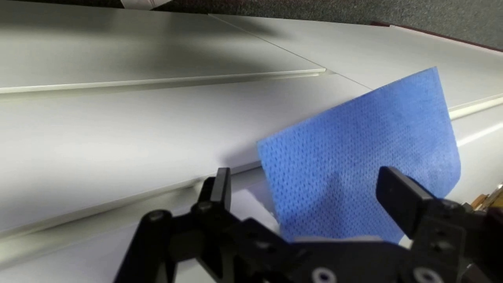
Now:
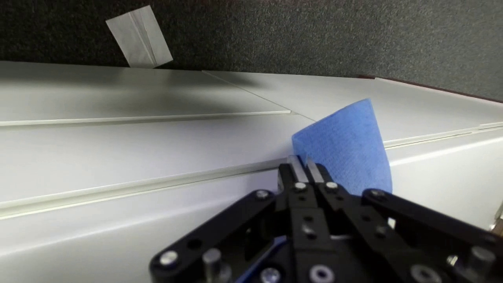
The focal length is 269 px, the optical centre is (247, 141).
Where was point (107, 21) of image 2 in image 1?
out of view
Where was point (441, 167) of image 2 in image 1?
[497, 139]
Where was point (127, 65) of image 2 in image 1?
[121, 5]
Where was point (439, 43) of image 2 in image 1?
out of view
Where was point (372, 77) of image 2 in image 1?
[386, 24]
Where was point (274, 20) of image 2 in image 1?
out of view
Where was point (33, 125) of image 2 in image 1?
[31, 92]
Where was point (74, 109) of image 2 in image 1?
[78, 68]
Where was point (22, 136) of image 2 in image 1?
[21, 110]
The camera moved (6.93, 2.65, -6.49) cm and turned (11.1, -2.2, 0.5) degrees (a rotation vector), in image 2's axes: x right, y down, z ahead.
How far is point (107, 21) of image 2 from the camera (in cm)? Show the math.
Match in image 1: out of view, so can't triangulate
Estimated depth ~ 88.0 cm
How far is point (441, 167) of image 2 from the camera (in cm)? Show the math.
Match in image 1: (497, 139)
Lens distortion: small
With the camera's turn undone = (497, 139) rotated by (-11.1, 2.2, -0.5) degrees = (522, 190)
Shift in x = 522 - 441 = 81 px
Pixels from centre = 522 - 247 = 275 px
Depth = (focal length * move right - pixels from centre * move ahead) / shift = (269 * 6.93 - 275 * (-6.49)) / 81 = (1864.17 - (-1784.75)) / 81 = 3648.92 / 81 = 45.0 cm
